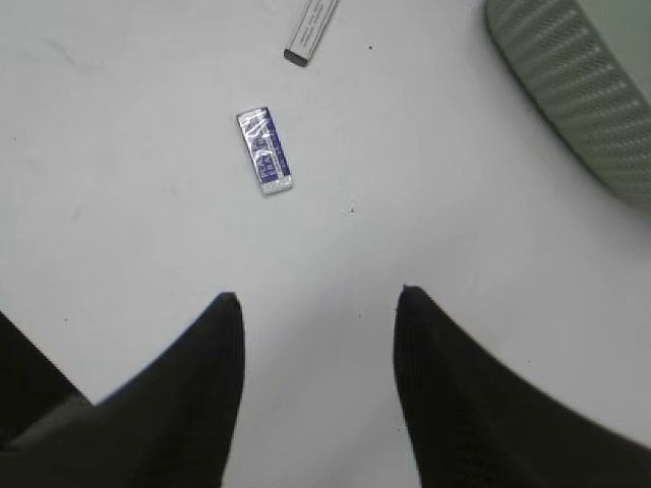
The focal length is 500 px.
<question>Work out how far left or right the eraser is from the claw.</question>
<answer>Left: 1.2 in.</answer>
